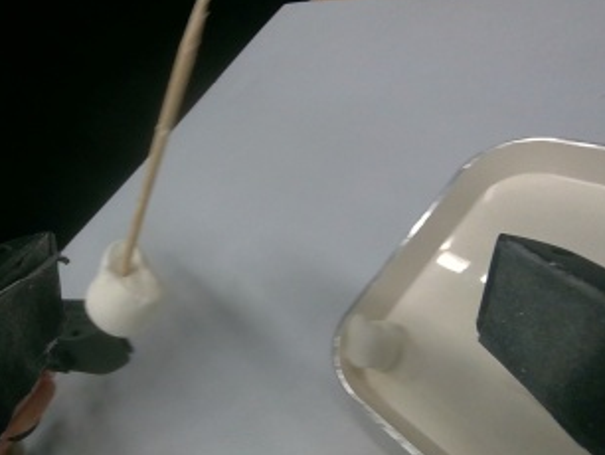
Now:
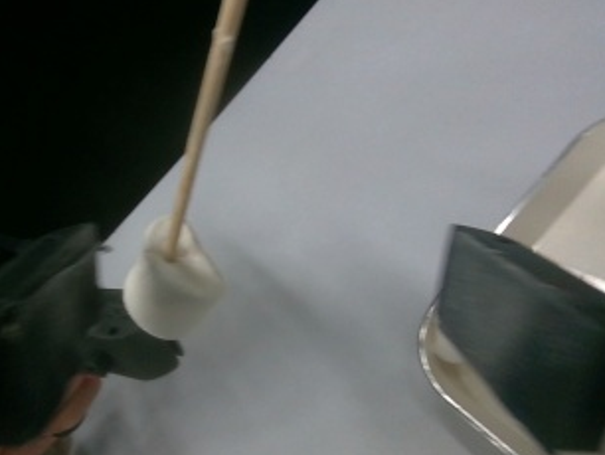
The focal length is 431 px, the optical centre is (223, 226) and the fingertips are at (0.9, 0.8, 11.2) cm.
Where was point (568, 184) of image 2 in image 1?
[458, 205]
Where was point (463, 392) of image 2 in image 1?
[368, 391]
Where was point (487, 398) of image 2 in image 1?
[387, 396]
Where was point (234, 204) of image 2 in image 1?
[184, 219]
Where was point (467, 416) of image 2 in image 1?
[369, 410]
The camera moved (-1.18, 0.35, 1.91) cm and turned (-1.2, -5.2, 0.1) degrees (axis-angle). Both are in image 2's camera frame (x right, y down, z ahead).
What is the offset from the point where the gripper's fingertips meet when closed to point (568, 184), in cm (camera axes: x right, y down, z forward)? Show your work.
Match in image 1: (458, 205)
Lens distortion: small
Corrected for the turn = (458, 205) rotated by (1.2, 5.2, -0.1) degrees = (512, 194)
Disparity in x = 512 - 568 = -56 px
Pixels from centre = 512 - 223 = 289 px
Depth = (focal length · move right - pixels from centre · move ahead) / disparity = (431 · (-1.18) - 289 · 1.91) / (-56) = (-508.58 - 551.99) / (-56) = -1060.57 / (-56) = 18.9 cm
Right of the camera ≈ 15.3 cm
Down from the camera ≈ -1.9 cm
Offset = (right, down, depth) - fingertips = (15.3, -1.9, 18.9) - (0.9, 0.8, 11.2) = (14.4, -2.7, 7.7) cm
Between the fingers? no
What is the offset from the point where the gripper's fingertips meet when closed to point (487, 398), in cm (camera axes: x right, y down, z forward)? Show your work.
Match in image 1: (387, 396)
Lens distortion: small
Corrected for the turn = (387, 396) rotated by (1.2, 5.2, -0.1) degrees = (432, 392)
Disparity in x = 432 - 487 = -55 px
Pixels from centre = 432 - 223 = 209 px
Depth = (focal length · move right - pixels from centre · move ahead) / disparity = (431 · (-1.18) - 209 · 1.91) / (-55) = (-508.58 - 399.19) / (-55) = -907.77 / (-55) = 16.5 cm
Right of the camera = (x - centre x) · depth / focal length = (487 - 223) · 16.5 / 431 = 10.1 cm
Down from the camera = (y - centre y) · depth / focal length = (398 - 226) · 16.5 / 431 = 6.6 cm
Offset = (right, down, depth) - fingertips = (10.1, 6.6, 16.5) - (0.9, 0.8, 11.2) = (9.2, 5.8, 5.3) cm
Between the fingers? no
